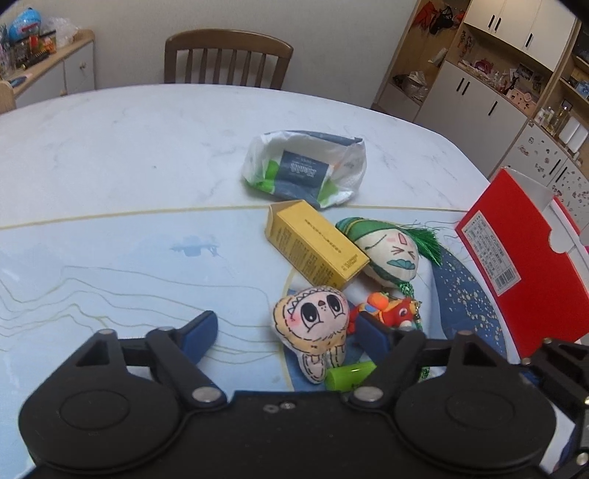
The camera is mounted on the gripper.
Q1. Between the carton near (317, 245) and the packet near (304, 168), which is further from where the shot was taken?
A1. The packet.

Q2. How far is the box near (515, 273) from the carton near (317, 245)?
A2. Roughly 23.5 cm.

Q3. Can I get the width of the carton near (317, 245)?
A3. Roughly 4.2 cm.

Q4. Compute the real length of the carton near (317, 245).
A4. Roughly 7.9 cm.

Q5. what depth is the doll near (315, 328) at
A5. Roughly 14.8 cm.

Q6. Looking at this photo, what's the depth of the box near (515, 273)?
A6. Roughly 22.4 cm.

